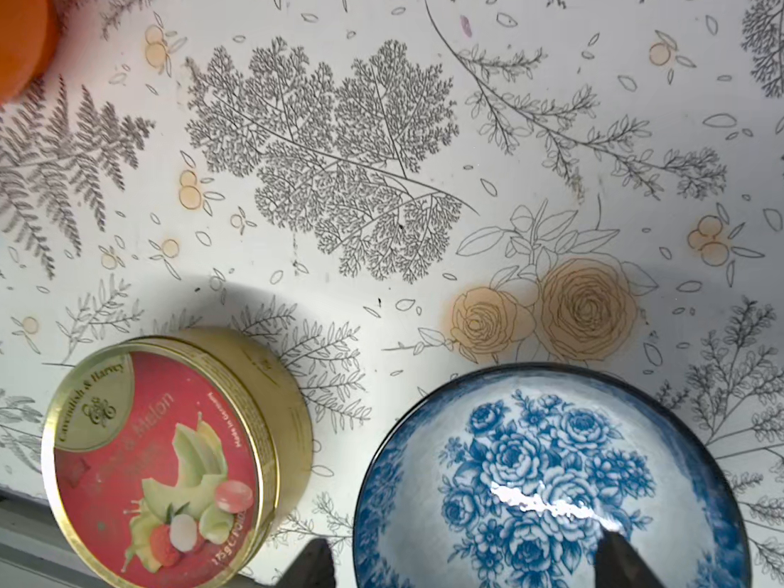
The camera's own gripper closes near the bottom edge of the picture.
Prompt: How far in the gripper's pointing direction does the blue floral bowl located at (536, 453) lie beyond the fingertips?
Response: 81mm

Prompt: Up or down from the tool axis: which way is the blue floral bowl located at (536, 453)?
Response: Down

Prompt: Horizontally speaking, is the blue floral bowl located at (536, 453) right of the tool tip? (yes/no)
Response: Yes

